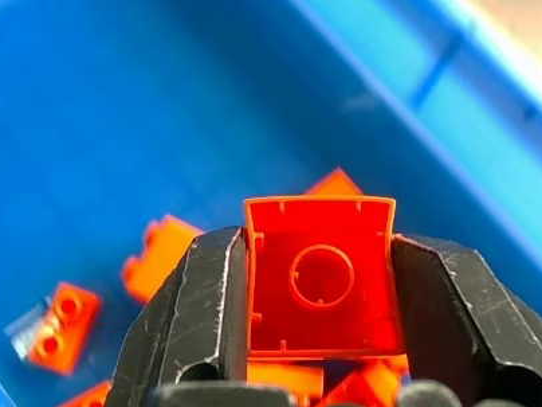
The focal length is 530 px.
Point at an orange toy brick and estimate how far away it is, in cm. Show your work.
Location: (63, 331)
Opposite edges: (48, 368), (81, 288)
Apparent size = sqrt((81 - 48)^2 + (368 - 288)^2) = 87 px
Actual size ≈ 3.0 cm
Depth = focal length * actual size / apparent size = 530 * 3.0 / 87 = 18.3 cm
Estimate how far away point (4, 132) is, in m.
0.222
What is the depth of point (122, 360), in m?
0.067
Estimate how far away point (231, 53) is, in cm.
24.0
